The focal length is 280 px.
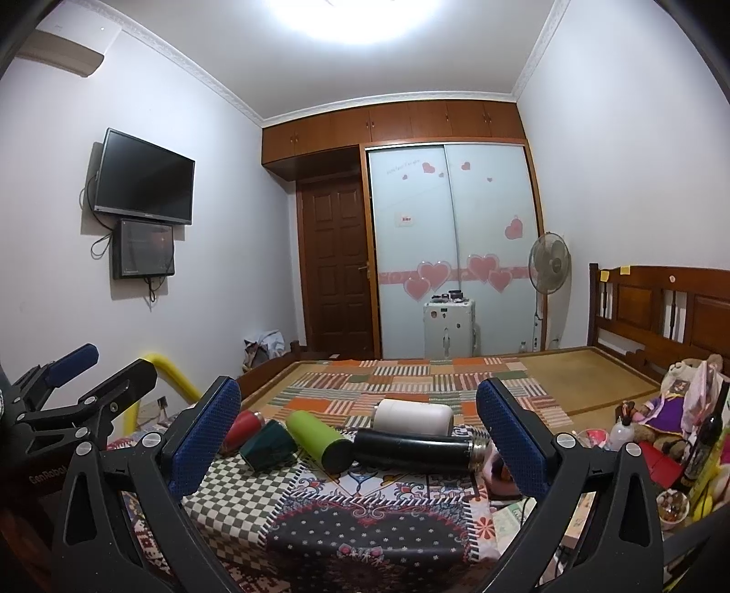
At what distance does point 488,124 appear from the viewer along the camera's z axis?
2.014m

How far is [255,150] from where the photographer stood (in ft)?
7.716

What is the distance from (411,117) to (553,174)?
1.353 meters

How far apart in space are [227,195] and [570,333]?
9.460ft

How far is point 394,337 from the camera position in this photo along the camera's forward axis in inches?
96.21

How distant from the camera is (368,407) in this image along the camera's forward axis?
104.6 cm

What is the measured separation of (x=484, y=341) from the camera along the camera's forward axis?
2254 millimetres

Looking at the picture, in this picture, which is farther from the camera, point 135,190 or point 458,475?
point 135,190

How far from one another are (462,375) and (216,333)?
1629 millimetres

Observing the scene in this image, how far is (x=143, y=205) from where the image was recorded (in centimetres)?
109.7

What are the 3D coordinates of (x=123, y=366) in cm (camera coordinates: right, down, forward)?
(-116.8, 31.9, 102.5)

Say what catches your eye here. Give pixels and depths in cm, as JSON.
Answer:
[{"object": "lime green flask", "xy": [320, 439], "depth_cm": 42.0}, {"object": "red cup", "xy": [244, 424], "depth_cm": 49.4}, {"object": "dark green cup", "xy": [268, 446], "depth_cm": 40.9}, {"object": "white cup", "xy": [413, 416], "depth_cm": 44.7}, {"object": "black flask", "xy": [418, 450], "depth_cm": 37.5}]

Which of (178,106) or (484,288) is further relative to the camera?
(484,288)

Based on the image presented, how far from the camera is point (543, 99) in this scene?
55.16 inches

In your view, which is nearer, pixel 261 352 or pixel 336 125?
pixel 261 352

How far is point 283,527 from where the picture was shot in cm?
27.0

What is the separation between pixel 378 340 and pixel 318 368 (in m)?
1.003

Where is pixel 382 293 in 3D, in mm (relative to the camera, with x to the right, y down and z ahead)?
(222, -72, 2439)
